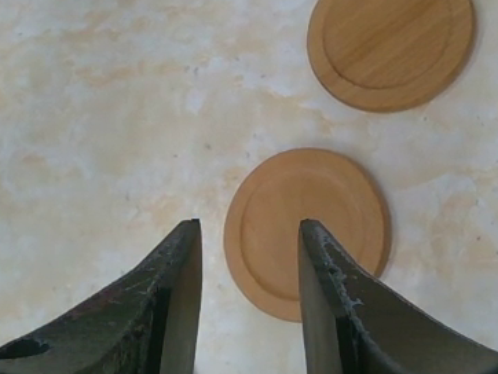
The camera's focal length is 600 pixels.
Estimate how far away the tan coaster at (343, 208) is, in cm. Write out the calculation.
Actual size ≈ 9.2 cm
Opposite edges: (229, 270), (378, 186)
Size in the image = √((378 - 229)² + (270 - 186)²) = 171 px
Distance = focal length × actual size / size in the image = 600 × 9.2 / 171 = 32.3 cm
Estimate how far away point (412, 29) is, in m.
0.31
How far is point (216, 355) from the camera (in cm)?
32.0
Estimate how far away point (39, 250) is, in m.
0.39
